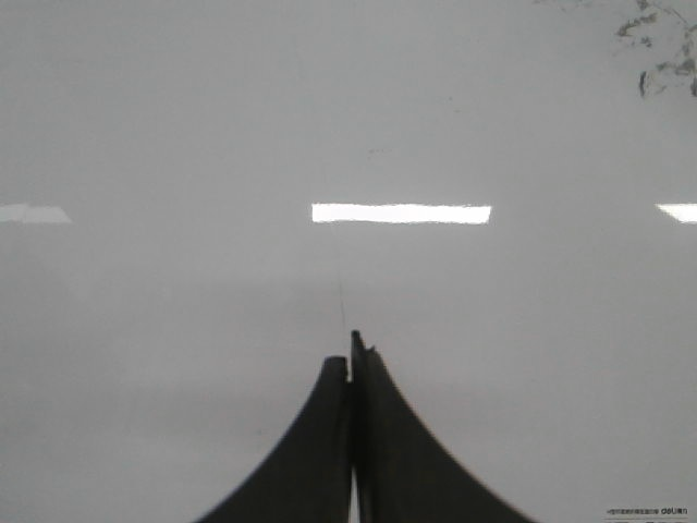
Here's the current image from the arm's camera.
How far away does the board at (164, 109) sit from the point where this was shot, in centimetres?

32.1 cm

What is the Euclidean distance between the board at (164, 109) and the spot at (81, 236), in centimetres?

9.1 cm

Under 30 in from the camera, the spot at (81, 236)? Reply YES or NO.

YES

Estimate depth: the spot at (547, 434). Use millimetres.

315 mm

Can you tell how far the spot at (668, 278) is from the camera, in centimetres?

30.9 cm

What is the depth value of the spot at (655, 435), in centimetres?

31.3 cm

